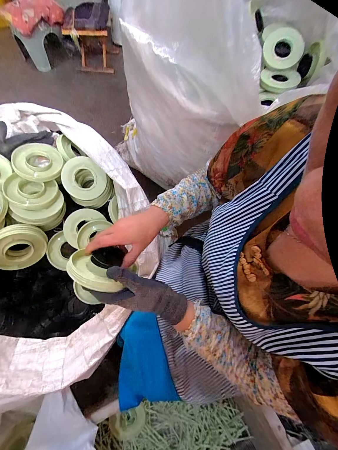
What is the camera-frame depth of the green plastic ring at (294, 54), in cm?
62.9
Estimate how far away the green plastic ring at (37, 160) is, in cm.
55.4
